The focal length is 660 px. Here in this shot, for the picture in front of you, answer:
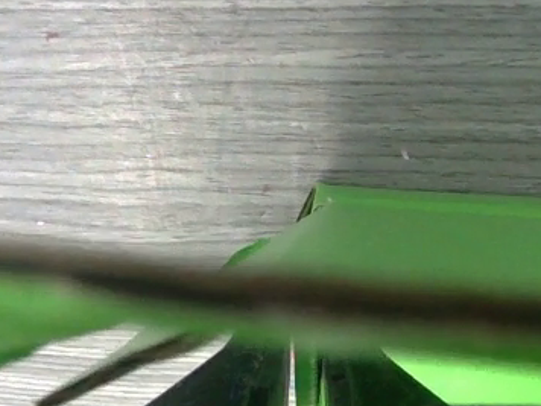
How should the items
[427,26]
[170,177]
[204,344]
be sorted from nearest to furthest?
1. [427,26]
2. [170,177]
3. [204,344]

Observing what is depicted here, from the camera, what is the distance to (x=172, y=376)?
0.563 ft

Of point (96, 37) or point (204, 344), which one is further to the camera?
point (204, 344)

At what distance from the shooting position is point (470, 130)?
0.424 feet

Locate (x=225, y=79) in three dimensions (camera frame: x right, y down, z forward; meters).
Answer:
(-0.009, -0.024, 0.133)

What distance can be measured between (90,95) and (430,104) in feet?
0.23

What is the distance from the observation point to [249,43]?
0.13 m

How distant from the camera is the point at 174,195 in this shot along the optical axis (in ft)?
0.48

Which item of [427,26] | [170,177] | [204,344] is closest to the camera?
[427,26]

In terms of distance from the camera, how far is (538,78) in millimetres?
123

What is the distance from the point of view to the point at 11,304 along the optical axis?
0.17 meters

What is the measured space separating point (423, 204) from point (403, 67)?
1.21 inches

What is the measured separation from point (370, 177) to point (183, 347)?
6.9cm

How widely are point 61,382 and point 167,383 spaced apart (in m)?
0.03

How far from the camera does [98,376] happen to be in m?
0.17

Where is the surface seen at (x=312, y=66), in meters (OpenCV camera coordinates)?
(0.008, -0.026, 0.129)

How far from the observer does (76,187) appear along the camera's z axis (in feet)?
0.49

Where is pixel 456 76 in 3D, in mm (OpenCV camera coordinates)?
(36, -24, 125)

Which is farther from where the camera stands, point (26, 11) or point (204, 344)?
point (204, 344)

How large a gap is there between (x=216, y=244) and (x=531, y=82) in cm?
7.5

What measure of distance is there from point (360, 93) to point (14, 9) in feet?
0.23

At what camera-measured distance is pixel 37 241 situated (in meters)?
0.16
